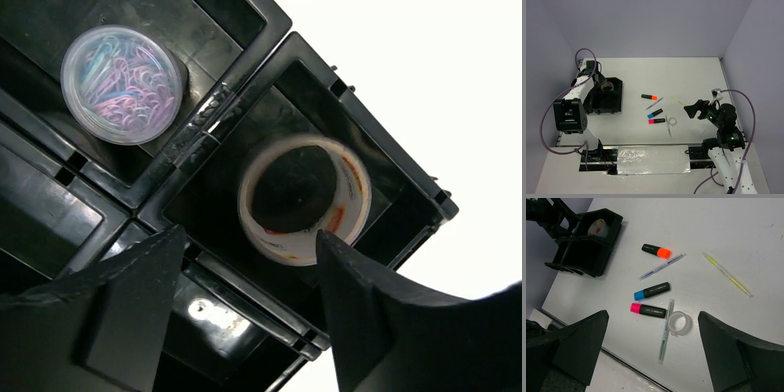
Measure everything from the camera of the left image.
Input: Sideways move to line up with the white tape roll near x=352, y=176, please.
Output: right by 6.8 cm
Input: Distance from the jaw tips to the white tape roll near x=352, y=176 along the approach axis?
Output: about 6.9 cm
